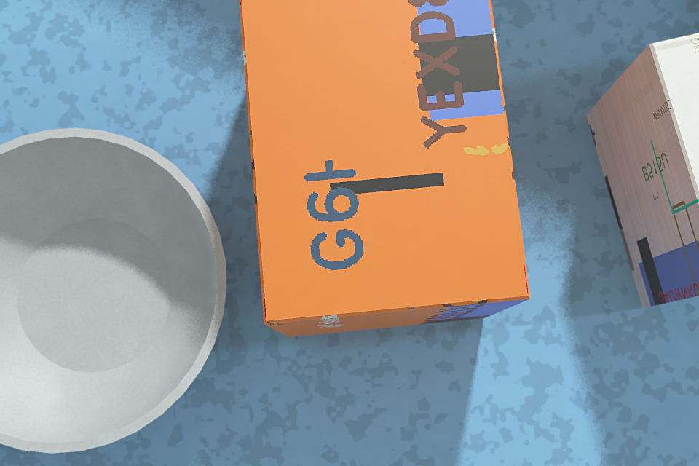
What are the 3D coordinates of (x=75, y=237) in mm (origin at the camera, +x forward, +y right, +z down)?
(295, -99, 2)

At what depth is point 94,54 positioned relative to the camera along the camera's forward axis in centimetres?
31.1

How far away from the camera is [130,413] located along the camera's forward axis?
0.872 feet

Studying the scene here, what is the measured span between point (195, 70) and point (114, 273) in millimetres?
82

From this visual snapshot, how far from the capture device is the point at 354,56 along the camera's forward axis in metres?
0.226

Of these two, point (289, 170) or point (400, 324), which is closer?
point (289, 170)

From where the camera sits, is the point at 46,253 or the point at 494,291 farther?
the point at 46,253

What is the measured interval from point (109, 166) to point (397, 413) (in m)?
0.133

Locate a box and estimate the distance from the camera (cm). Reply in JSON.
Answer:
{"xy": [380, 164], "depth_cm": 22.1}

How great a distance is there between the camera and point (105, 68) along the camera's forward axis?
310 mm

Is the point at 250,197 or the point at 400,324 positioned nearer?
the point at 400,324

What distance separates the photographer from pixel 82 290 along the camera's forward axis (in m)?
0.292

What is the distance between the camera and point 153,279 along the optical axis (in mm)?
292

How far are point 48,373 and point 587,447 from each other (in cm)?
19.0

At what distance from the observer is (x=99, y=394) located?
280 millimetres

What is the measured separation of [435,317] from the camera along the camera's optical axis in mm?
260

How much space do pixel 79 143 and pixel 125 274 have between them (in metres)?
0.050

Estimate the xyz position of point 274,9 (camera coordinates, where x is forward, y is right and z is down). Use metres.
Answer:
(0.228, -0.021, -0.062)
